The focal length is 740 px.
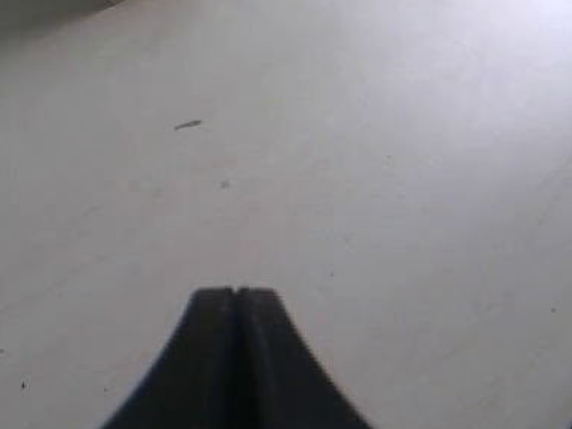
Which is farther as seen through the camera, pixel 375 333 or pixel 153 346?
pixel 375 333

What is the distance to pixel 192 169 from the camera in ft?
1.079

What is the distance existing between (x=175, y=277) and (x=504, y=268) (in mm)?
172

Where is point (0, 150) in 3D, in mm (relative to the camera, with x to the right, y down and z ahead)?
(-116, -26, 295)

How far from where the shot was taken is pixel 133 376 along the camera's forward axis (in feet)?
0.946

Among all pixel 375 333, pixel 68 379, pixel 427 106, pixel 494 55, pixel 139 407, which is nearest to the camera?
pixel 139 407

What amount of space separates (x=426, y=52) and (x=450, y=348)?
163 mm

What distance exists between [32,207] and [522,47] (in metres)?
0.306

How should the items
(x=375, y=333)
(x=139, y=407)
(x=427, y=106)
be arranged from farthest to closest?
(x=427, y=106) > (x=375, y=333) > (x=139, y=407)

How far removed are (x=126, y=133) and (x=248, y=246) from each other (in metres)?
0.073

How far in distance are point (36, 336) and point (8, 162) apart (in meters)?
0.071

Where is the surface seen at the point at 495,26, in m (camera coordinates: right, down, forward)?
(0.125, -0.113, 0.447)

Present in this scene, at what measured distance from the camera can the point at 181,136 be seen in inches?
13.08

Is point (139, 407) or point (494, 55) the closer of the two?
point (139, 407)

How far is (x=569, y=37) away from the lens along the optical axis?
473mm

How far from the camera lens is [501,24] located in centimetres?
45.0

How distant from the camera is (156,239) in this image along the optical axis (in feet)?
1.019

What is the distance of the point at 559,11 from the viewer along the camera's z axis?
0.477 meters

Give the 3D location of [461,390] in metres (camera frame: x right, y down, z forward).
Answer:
(0.078, 0.078, 0.350)

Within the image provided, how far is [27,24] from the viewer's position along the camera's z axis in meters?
0.318

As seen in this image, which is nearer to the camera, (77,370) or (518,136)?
(77,370)

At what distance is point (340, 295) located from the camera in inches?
13.38

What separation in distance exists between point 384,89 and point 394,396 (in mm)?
155
